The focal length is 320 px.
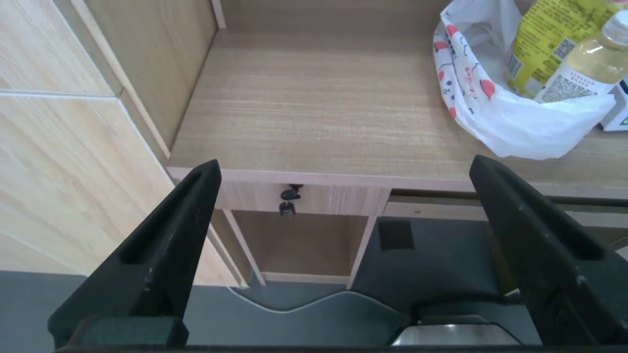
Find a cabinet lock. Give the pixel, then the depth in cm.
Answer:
[287, 201], 46.2 cm

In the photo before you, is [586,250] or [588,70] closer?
[586,250]

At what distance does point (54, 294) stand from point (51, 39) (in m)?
1.038

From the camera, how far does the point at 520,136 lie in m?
0.375

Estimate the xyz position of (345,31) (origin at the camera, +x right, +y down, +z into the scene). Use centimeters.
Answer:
(6.0, -27.4, 58.1)

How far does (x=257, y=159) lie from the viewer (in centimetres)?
42.0

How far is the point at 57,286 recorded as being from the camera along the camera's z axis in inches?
40.01

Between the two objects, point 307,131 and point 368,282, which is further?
point 368,282

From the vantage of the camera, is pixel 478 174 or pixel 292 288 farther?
pixel 292 288

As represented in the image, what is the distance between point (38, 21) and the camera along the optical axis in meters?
0.266

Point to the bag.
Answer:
(510, 108)

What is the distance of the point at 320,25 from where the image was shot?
1.932ft

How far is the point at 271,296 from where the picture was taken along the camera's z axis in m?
0.991

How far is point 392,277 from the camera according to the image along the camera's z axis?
1.019 m

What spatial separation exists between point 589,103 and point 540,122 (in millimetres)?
58

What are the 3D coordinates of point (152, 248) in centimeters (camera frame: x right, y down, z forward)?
(-4.4, 1.8, 8.9)

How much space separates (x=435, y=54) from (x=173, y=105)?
0.391 metres

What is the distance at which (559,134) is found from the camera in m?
0.369

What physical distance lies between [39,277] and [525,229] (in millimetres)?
1359
